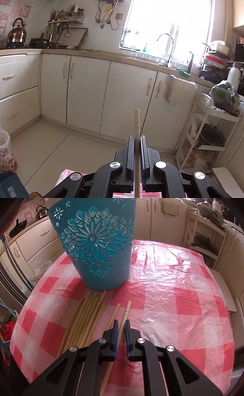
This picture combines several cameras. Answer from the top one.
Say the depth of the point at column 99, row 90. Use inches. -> That's 41.3 in.
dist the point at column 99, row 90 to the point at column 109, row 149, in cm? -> About 52.6 cm apart.
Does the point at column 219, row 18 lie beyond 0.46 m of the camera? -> Yes
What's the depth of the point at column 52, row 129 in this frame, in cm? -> About 115.8 cm.
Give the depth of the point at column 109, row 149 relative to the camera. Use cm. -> It's about 108.7 cm away.
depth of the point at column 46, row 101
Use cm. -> Its depth is about 117.5 cm.
